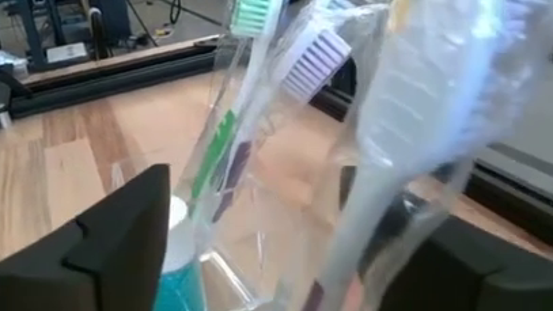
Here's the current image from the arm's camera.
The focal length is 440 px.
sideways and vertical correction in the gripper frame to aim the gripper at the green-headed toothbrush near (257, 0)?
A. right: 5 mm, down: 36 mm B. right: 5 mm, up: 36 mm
B.
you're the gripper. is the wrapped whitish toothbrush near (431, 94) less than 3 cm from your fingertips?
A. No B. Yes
A.
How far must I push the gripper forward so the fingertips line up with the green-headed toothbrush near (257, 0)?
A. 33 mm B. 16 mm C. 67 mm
C.
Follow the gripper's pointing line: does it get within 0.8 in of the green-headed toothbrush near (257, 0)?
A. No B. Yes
A.
